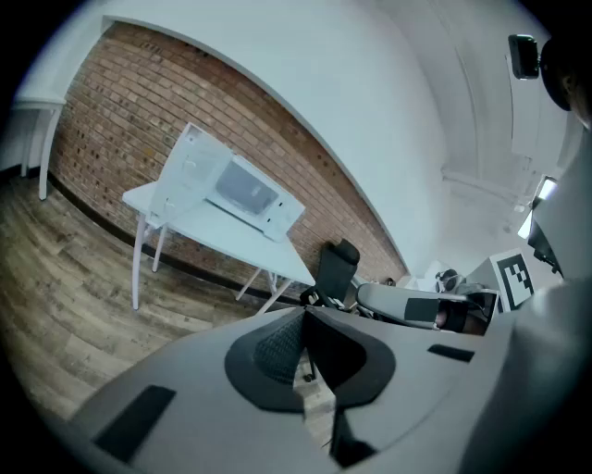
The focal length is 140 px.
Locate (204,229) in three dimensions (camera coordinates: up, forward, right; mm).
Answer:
(25, 418, -321)

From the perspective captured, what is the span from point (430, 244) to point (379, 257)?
1503mm

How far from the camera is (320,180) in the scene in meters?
1.091

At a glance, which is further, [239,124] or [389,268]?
[389,268]

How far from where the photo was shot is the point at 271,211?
72.9 centimetres

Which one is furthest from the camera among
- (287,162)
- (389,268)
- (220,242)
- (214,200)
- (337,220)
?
(389,268)

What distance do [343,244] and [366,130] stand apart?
3.336 ft

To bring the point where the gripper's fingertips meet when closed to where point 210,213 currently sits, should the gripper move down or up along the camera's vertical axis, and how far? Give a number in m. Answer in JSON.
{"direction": "up", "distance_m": 0.152}

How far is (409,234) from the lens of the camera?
5.649 ft

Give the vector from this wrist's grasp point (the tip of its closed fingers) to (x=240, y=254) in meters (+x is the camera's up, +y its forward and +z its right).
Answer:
(-0.008, 0.349, -0.215)

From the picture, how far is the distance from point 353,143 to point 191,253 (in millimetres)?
1497

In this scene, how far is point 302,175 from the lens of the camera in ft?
3.357

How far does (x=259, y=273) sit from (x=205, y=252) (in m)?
0.510

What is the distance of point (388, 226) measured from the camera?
145.6cm

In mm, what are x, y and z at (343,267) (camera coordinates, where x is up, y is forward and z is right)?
(-318, 1394, 451)

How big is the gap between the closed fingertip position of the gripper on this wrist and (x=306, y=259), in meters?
1.344

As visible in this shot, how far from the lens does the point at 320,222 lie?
1282 millimetres

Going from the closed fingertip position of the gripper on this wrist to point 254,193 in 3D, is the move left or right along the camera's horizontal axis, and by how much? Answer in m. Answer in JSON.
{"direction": "left", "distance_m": 0.235}

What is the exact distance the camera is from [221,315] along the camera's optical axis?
90.6 cm

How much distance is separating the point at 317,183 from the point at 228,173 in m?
0.721

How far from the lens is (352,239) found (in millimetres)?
1545

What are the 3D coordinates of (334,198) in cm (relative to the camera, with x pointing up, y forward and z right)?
(34.2, 121.7, 31.0)

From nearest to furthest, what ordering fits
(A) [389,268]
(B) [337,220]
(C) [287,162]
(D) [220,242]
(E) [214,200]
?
(D) [220,242] < (E) [214,200] < (C) [287,162] < (B) [337,220] < (A) [389,268]

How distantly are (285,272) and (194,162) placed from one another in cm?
48.9

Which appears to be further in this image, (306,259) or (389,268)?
(389,268)

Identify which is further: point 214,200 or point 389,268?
point 389,268

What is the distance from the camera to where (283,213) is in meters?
0.725
